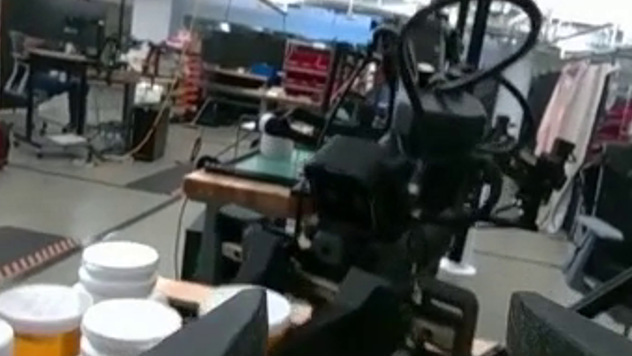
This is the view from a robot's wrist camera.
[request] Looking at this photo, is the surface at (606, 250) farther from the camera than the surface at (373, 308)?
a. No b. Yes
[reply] b
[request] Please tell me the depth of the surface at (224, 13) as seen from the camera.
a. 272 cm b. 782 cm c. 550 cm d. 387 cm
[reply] c
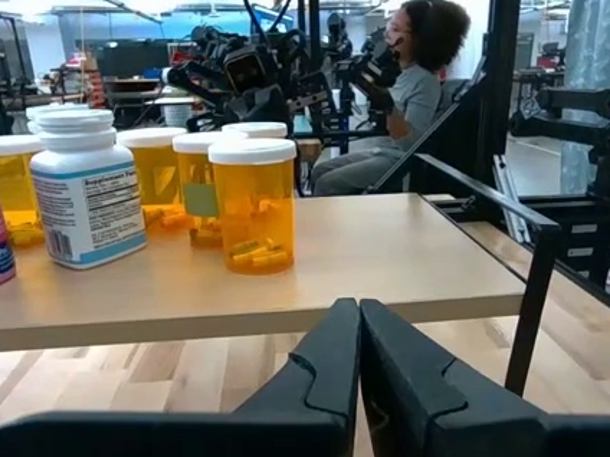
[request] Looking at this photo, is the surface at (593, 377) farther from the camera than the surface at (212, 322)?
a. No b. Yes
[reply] b
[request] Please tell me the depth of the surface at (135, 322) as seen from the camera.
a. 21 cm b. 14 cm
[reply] a
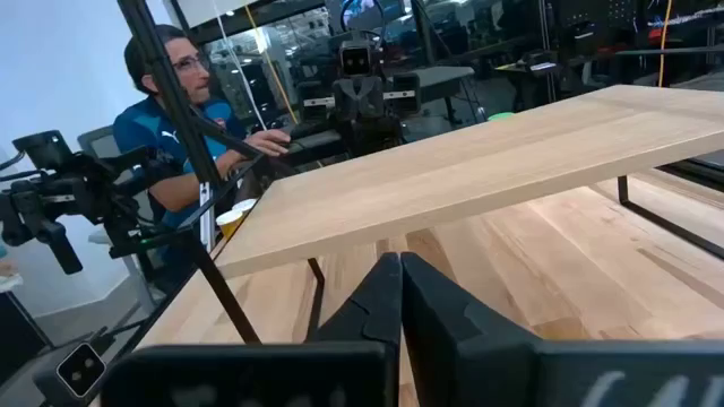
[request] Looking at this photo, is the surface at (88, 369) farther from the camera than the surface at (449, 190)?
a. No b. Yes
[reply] b
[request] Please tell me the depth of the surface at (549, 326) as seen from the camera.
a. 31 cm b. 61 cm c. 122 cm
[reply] a
